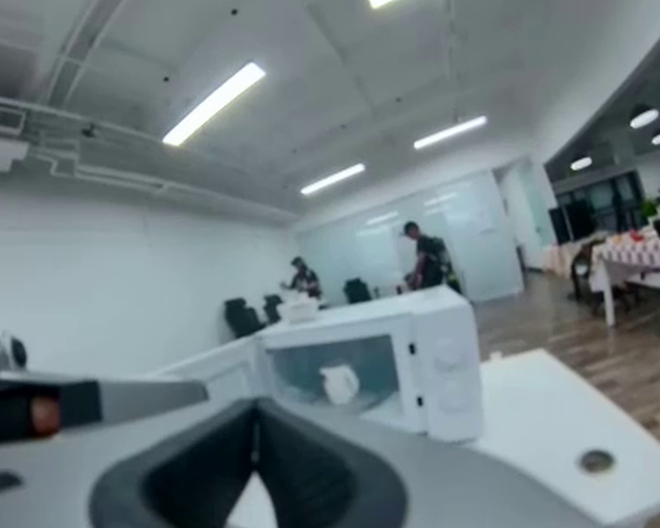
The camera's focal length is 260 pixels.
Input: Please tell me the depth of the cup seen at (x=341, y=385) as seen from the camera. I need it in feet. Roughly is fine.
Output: 2
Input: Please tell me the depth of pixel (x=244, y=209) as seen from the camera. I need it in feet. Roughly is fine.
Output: 17
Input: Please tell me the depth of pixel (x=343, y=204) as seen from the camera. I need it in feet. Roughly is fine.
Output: 20
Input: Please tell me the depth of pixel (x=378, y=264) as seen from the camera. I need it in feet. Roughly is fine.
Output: 18
